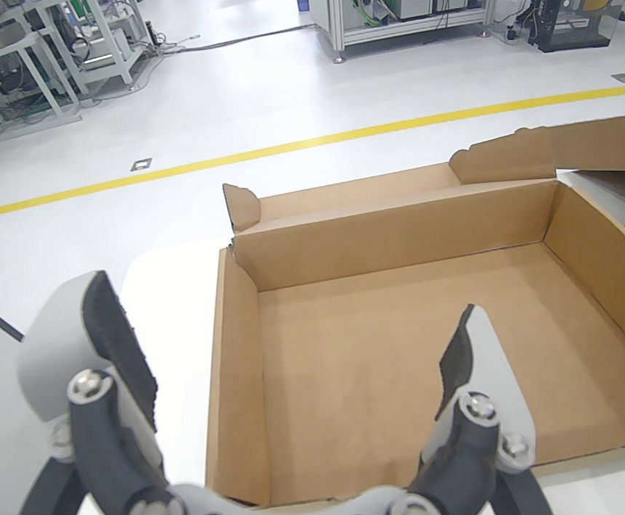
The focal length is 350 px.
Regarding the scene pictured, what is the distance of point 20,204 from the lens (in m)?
2.072

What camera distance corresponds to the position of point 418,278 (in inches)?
13.75

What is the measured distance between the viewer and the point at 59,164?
2392 mm

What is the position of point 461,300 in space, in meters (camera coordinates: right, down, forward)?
(0.136, 0.040, 0.324)

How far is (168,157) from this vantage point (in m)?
2.192

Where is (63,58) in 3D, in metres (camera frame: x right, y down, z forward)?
(-2.208, -1.786, 2.966)

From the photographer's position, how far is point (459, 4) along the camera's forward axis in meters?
2.772

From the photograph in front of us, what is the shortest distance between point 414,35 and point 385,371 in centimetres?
347.1

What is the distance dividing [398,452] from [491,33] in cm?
356.1

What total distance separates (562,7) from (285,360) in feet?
10.594

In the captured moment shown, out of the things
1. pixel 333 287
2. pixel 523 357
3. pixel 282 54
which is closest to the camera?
pixel 523 357

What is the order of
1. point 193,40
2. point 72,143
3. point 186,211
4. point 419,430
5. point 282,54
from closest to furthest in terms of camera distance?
point 419,430
point 186,211
point 72,143
point 282,54
point 193,40

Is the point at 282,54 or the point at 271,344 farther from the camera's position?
the point at 282,54

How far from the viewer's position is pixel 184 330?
344mm

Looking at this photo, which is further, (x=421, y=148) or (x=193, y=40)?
(x=193, y=40)

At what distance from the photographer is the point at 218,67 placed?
10.563 ft

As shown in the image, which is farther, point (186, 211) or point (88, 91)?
point (88, 91)

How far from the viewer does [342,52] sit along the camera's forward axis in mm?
2981

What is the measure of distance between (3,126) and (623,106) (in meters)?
4.879

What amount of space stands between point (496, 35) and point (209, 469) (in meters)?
3.588

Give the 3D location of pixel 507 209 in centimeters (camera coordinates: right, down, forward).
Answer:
(18.1, -4.5, 33.9)

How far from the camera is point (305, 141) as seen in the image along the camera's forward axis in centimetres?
208.5

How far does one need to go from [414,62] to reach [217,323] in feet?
9.731
